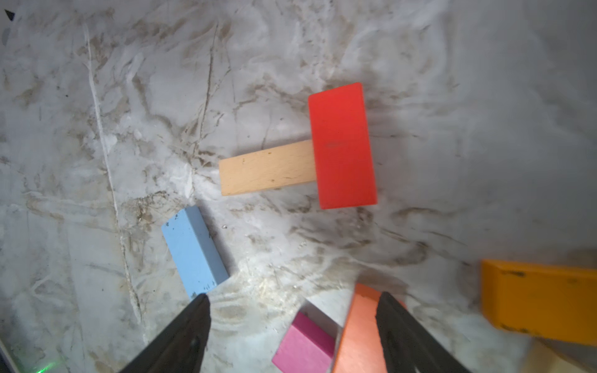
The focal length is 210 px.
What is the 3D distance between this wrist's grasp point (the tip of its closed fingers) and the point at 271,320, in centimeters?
7.2

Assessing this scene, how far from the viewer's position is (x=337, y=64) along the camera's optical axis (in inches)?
5.62

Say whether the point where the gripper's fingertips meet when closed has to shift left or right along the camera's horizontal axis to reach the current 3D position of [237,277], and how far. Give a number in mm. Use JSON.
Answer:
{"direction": "left", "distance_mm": 42}

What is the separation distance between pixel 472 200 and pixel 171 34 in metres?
0.26

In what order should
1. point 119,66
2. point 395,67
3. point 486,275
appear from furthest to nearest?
point 119,66, point 395,67, point 486,275

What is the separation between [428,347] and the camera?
0.210ft

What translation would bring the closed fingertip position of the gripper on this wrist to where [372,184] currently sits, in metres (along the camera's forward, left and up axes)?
(0.011, -0.040, 0.050)

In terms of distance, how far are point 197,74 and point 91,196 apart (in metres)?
0.17

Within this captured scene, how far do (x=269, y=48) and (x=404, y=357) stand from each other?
7.32 inches

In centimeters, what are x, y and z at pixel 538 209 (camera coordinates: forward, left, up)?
(10.8, -12.6, -1.2)

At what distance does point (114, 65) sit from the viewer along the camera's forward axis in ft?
0.70

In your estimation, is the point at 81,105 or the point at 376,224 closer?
the point at 376,224

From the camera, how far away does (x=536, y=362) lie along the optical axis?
0.10 m

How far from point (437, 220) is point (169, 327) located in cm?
13.8

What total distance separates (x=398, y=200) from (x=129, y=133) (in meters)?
0.24

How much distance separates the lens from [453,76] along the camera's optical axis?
122mm

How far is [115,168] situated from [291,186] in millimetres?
185

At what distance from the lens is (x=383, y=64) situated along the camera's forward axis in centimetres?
13.4

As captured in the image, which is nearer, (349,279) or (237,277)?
(349,279)

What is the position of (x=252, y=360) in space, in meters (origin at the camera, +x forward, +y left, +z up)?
(0.155, 0.030, -0.121)

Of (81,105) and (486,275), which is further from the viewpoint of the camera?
(81,105)

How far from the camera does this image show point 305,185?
14.7cm

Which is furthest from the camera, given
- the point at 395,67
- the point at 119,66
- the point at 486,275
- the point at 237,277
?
the point at 119,66

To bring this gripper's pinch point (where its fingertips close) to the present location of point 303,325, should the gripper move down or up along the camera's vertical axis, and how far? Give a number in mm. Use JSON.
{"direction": "down", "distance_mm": 34}

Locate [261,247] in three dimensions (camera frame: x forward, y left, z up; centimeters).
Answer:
(15.6, 2.4, -4.3)

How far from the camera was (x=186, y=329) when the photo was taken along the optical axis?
0.07 metres

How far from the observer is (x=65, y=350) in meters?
0.22
